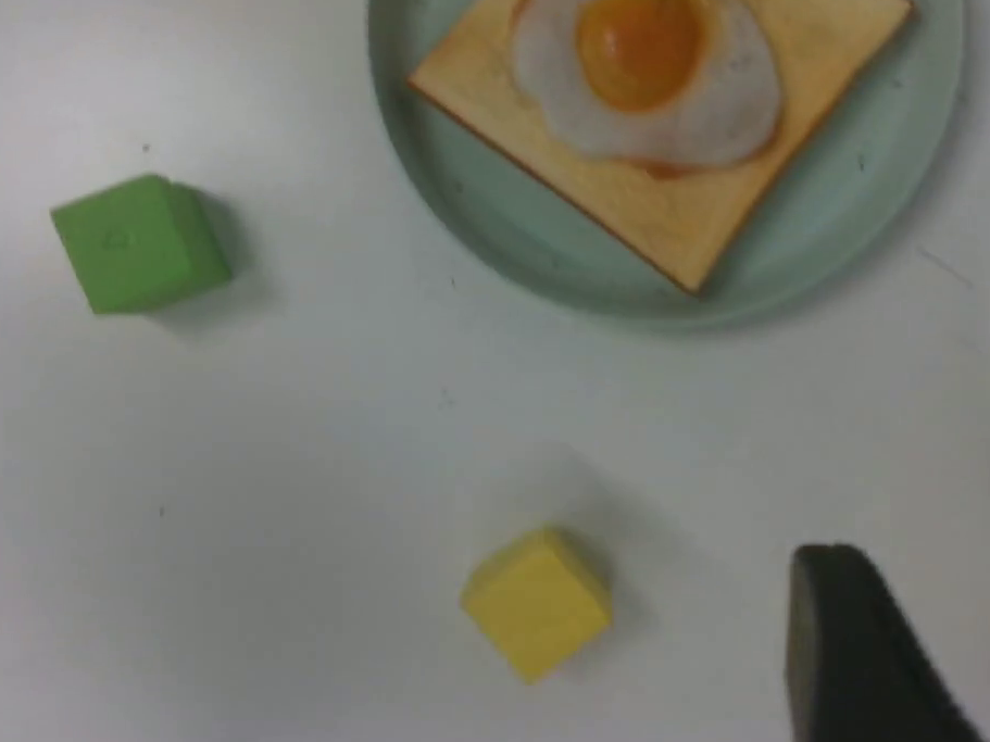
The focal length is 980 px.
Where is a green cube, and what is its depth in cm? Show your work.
Pixel: (134, 229)
Opposite edges: (74, 270), (206, 220)
Apparent size = √((206 − 74)² + (270 − 220)²) = 141 px
True size ≈ 4.2 cm
Distance from the camera = focal length × true size ÷ apparent size = 980 × 4.2 ÷ 141 = 29.2 cm
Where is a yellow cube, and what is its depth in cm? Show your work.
Pixel: (535, 601)
Opposite edges: (490, 640), (583, 564)
Apparent size = √((583 − 490)² + (640 − 564)²) = 120 px
True size ≈ 3.7 cm
Distance from the camera = focal length × true size ÷ apparent size = 980 × 3.7 ÷ 120 = 30.2 cm
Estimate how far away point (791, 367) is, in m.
0.338
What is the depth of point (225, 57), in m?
0.330
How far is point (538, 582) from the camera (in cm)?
31.0
